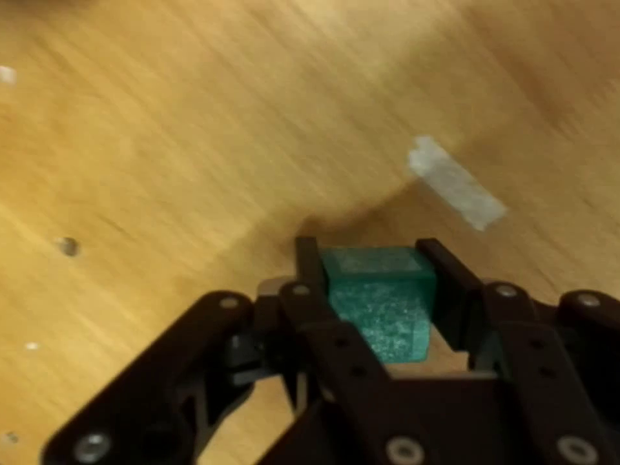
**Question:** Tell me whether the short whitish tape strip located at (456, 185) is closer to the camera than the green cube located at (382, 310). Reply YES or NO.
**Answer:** NO

